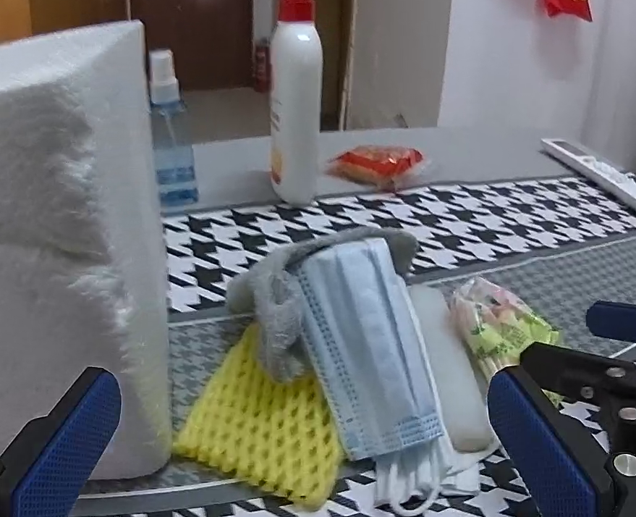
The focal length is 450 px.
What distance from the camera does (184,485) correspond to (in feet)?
0.545

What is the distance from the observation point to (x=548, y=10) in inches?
47.87

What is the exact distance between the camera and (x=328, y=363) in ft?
0.611

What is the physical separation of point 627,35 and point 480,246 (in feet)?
6.151

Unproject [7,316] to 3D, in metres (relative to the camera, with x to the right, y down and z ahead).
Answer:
(-0.087, 0.017, 0.103)

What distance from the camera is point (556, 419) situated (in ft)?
0.270

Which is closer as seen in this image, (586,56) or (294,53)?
(294,53)

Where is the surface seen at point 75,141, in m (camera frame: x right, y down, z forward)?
(-0.056, -0.027, 0.090)

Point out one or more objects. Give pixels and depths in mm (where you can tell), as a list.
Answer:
- light blue face mask (372, 345): 175 mm
- yellow foam net (264, 424)
- grey cloth (278, 316): 170 mm

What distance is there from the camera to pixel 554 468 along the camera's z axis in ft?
0.243

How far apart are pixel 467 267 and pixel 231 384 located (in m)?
0.190

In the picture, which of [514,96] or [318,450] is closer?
[318,450]

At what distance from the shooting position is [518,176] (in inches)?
17.62

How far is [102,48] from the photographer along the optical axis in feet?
0.370

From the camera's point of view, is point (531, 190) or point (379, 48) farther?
point (379, 48)

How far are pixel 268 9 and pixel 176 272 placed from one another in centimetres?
371.7

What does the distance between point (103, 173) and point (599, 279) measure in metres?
0.337

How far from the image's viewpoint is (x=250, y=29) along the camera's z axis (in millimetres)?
3395
